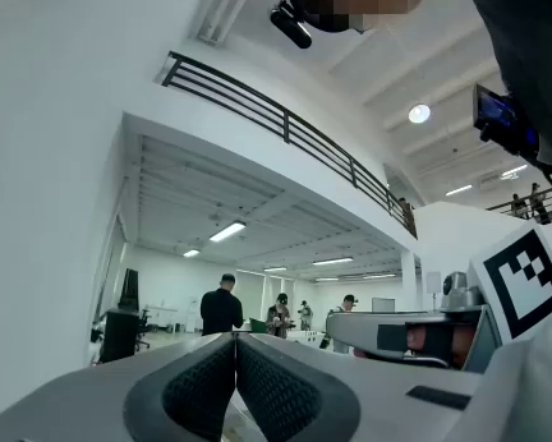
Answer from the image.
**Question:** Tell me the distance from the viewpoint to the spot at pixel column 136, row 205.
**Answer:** 285.6 cm

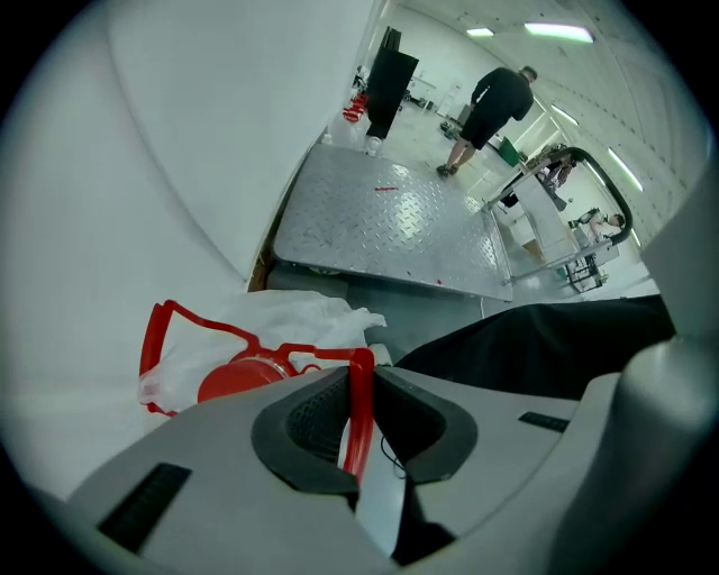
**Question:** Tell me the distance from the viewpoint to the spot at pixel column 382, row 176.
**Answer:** 67.2 cm

